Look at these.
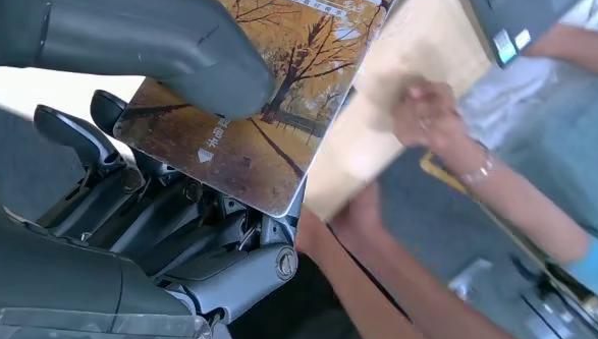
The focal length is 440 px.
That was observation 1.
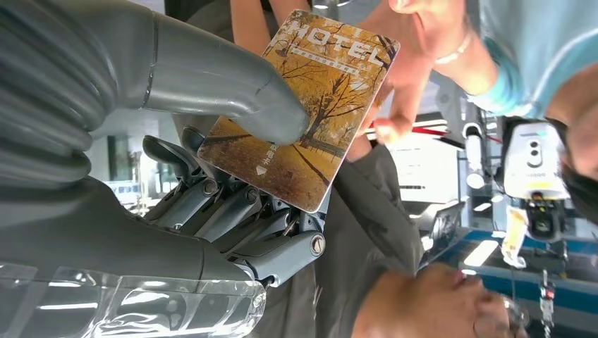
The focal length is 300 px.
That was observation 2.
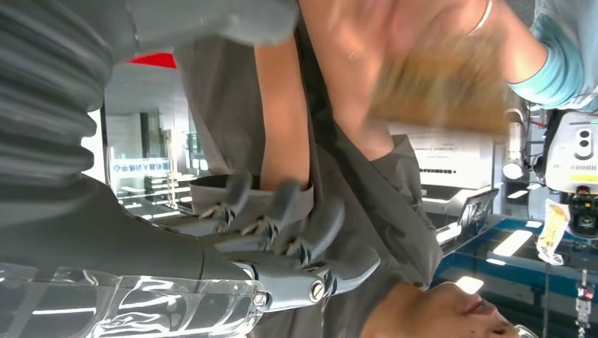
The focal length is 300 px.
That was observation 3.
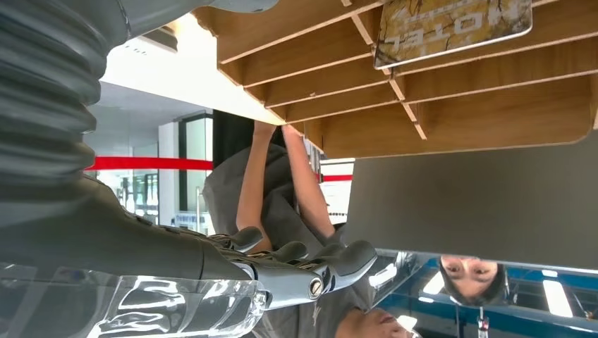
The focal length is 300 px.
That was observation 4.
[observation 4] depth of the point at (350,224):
0.33 metres
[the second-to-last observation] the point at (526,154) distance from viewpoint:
1.37 metres
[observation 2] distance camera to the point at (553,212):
1.32 metres
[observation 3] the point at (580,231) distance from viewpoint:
1.27 metres
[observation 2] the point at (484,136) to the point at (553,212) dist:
0.44 metres
